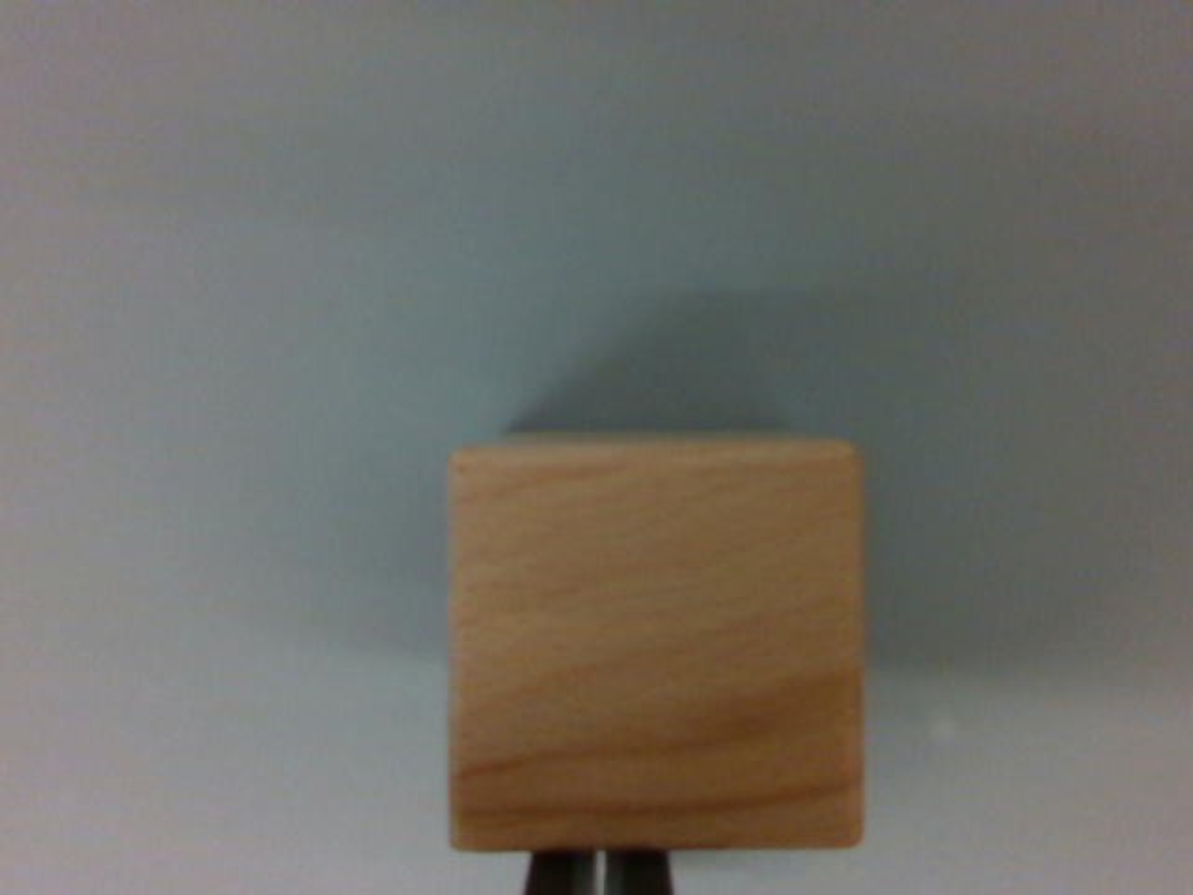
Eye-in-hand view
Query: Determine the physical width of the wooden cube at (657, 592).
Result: To grasp the wooden cube at (657, 592), the gripper must open about 0.041 meters.
